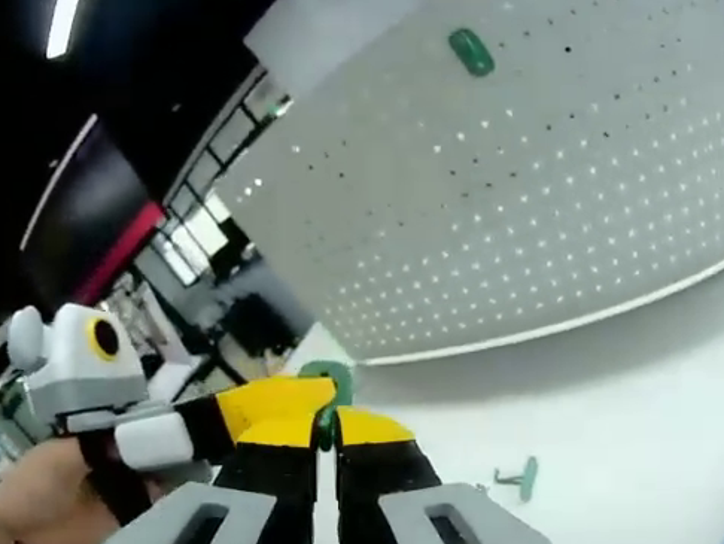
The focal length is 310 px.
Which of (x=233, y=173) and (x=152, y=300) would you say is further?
(x=152, y=300)

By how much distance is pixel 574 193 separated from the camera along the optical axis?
0.778 ft

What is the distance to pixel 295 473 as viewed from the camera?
0.066 m

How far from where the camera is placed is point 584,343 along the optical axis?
290 millimetres

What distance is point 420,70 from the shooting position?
0.226m

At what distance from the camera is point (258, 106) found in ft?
11.173

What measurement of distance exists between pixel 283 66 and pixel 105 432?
120.56 inches

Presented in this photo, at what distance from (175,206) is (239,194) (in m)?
5.612

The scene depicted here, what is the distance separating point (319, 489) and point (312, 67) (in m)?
2.910

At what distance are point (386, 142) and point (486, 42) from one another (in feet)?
0.444

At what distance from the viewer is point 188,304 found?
15.190ft

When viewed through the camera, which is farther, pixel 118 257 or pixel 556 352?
pixel 118 257

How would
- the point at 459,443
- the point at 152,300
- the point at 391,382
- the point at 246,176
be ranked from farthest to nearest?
the point at 152,300 > the point at 391,382 > the point at 246,176 > the point at 459,443

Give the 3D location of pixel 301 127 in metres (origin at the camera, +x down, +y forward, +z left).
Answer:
(-0.151, 0.300, 0.060)

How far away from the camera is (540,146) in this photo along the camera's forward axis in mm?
227

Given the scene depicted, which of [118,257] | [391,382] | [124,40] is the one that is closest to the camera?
[391,382]

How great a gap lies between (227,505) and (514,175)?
296 mm

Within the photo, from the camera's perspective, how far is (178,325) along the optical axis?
837 millimetres

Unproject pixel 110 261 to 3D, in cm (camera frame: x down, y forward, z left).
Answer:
(-2.1, 59.3, 60.9)

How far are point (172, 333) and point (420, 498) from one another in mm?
844

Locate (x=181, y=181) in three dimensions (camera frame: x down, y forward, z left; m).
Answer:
(-1.544, 4.557, 3.037)

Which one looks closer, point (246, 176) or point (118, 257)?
point (246, 176)

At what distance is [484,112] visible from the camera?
9.05 inches
